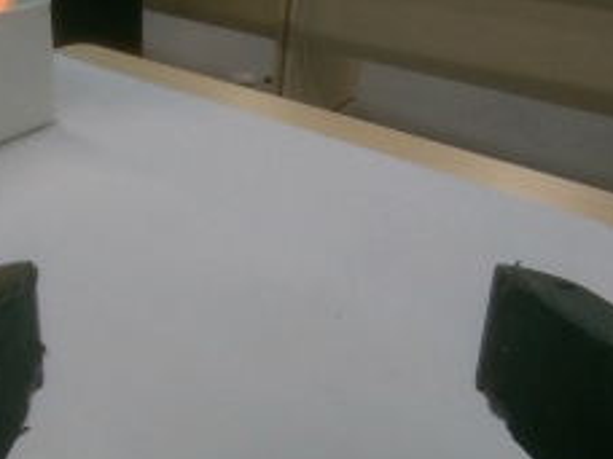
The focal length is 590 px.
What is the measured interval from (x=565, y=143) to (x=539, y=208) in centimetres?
187.9

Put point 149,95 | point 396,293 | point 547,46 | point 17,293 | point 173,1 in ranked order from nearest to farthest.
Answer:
1. point 17,293
2. point 396,293
3. point 149,95
4. point 547,46
5. point 173,1

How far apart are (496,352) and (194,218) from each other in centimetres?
27.5

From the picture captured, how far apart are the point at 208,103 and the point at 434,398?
13.13 inches

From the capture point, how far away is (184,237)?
33.7cm

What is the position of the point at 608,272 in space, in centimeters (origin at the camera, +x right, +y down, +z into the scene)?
(16.5, 2.5, 35.6)

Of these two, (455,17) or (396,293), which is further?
(455,17)

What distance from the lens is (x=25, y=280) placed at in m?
0.083

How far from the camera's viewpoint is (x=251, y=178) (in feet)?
1.320

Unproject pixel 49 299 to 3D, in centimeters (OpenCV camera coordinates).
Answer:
(-12.9, 3.5, 27.8)

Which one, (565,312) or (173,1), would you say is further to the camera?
(173,1)

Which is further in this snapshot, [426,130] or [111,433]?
[426,130]

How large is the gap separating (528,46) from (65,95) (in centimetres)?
129.3

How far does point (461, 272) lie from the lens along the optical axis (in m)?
0.339

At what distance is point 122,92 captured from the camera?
0.507 meters

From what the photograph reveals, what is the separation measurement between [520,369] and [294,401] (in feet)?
0.541

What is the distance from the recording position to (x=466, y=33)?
1.564 metres

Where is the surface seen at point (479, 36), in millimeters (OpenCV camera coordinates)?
(416, -476, 1551)

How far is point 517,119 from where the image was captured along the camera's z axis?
7.468ft

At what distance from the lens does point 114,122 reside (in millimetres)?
455

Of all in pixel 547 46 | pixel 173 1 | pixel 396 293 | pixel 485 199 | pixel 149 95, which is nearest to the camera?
pixel 396 293

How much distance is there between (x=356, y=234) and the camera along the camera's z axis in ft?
1.179

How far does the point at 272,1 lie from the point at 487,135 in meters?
0.876
